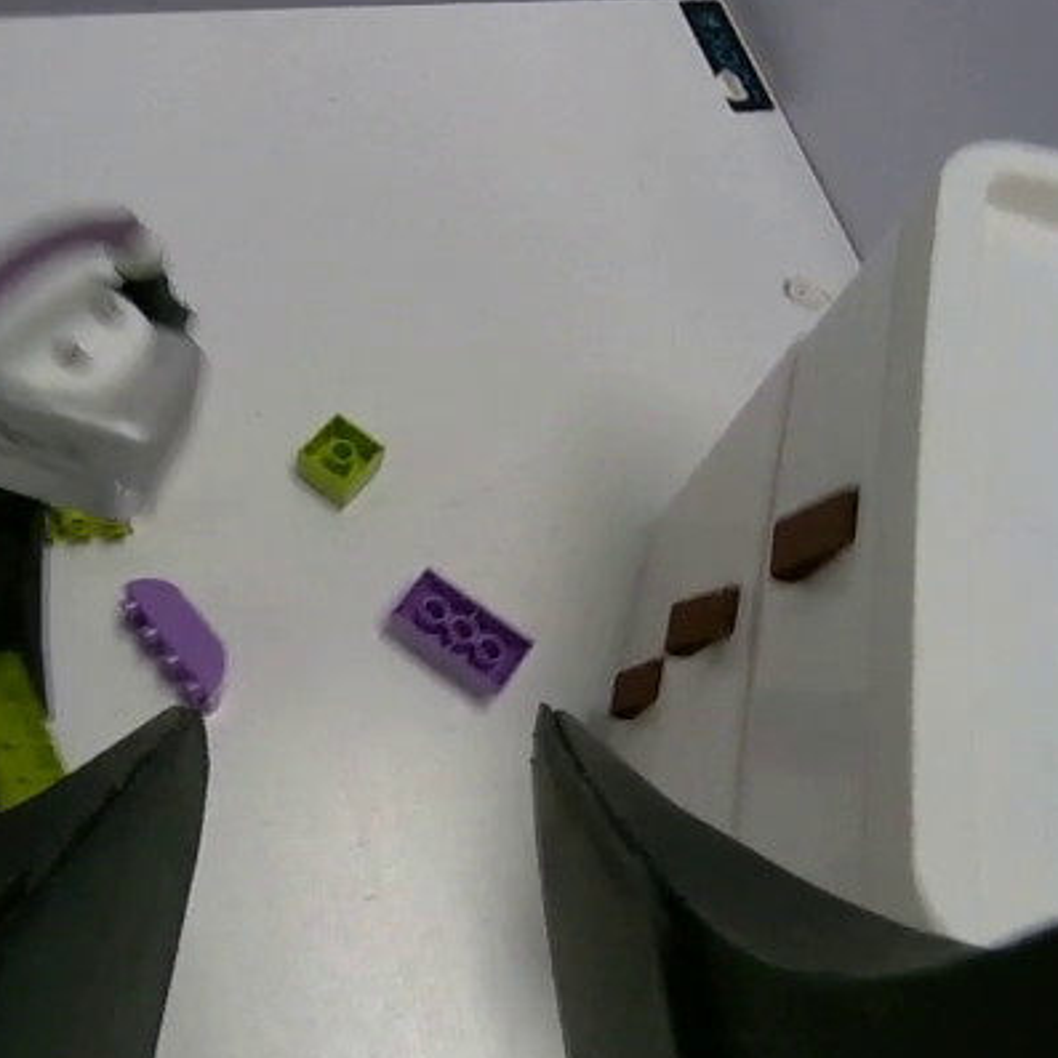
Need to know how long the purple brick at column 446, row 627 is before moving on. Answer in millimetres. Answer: 65
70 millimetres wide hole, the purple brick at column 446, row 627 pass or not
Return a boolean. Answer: True
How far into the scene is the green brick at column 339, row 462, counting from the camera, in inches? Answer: 20.5
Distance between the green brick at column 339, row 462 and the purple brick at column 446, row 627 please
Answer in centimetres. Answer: 10.1
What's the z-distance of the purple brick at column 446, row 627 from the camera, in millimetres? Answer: 495
